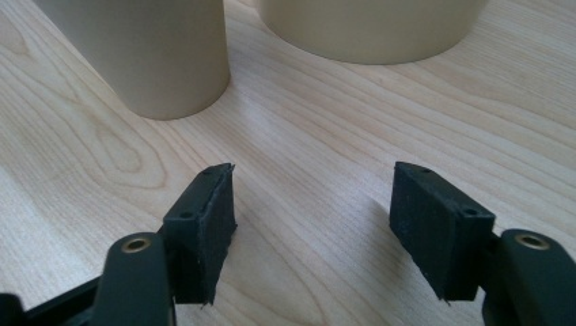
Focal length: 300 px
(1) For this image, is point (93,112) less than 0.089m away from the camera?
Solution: no
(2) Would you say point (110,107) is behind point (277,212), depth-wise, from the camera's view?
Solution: yes
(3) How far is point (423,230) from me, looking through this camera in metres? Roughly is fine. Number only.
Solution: 0.08
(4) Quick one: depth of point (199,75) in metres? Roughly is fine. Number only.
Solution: 0.12
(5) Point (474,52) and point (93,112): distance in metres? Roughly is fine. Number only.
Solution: 0.19
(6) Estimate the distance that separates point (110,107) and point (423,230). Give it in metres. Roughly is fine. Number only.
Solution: 0.14
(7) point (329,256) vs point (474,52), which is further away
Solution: point (474,52)
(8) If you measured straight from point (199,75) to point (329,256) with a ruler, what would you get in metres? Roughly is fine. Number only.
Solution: 0.09
